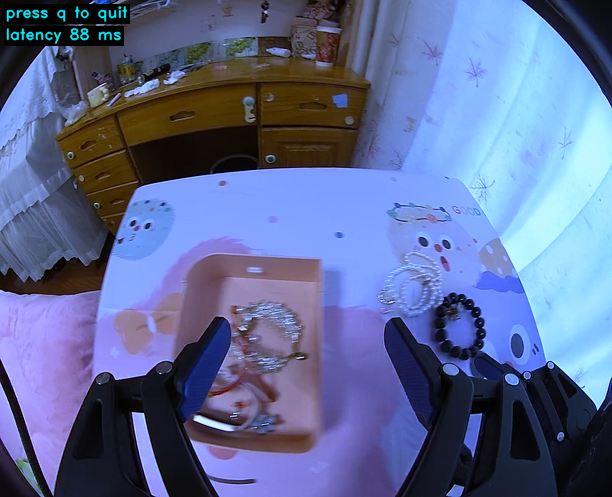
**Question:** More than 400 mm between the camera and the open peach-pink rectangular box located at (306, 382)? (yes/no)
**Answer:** No.

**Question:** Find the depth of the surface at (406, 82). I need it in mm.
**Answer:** 423

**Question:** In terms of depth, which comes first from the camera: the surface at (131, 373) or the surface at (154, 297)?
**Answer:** surface at (131, 373)

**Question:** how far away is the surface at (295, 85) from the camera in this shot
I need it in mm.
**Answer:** 555

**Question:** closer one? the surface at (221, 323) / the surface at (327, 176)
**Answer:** surface at (221, 323)

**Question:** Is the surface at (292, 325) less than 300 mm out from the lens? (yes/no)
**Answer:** Yes.

